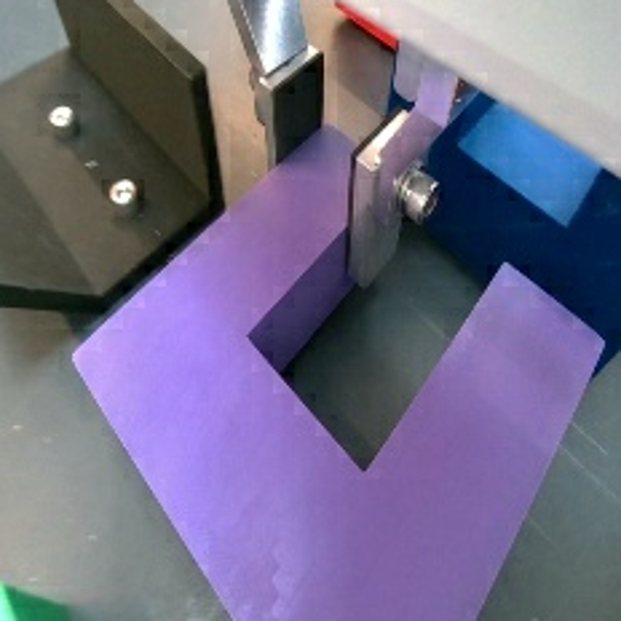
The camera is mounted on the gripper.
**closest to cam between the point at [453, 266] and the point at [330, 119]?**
the point at [453, 266]

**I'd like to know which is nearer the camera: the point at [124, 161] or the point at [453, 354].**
the point at [453, 354]

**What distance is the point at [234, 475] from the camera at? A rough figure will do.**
100 mm

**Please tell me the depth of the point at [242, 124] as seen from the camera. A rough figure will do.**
200 mm

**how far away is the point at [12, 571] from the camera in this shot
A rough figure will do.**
116 mm

